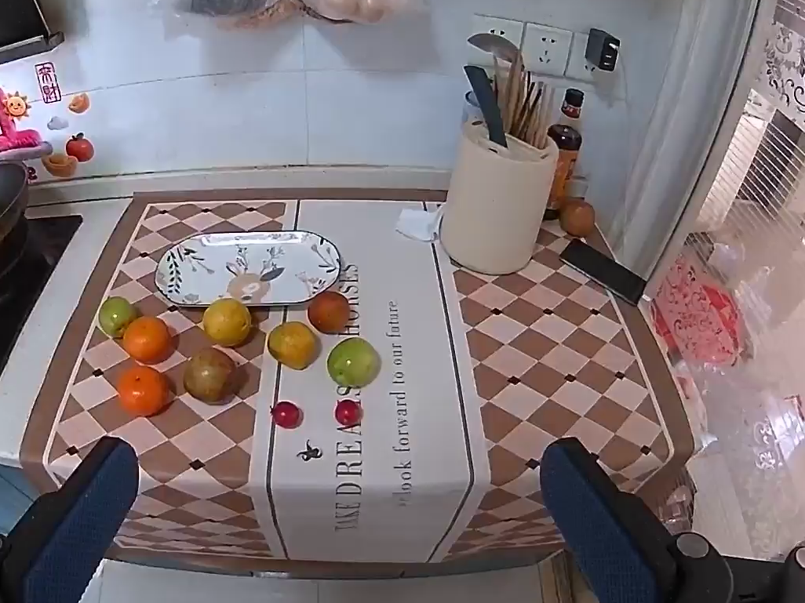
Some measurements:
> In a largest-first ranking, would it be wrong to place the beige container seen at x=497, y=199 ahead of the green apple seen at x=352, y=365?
no
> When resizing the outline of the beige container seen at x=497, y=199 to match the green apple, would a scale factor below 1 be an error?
no
